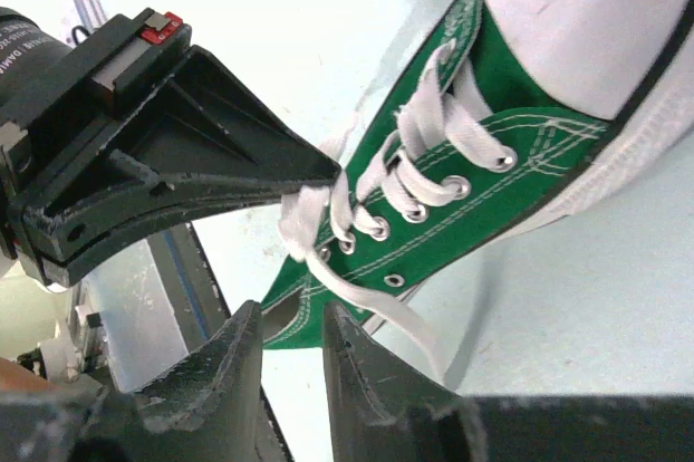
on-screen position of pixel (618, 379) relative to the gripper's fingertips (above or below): below
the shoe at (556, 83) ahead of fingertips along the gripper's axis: 4.6 centimeters
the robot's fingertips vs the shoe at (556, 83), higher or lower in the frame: lower
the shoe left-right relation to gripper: right
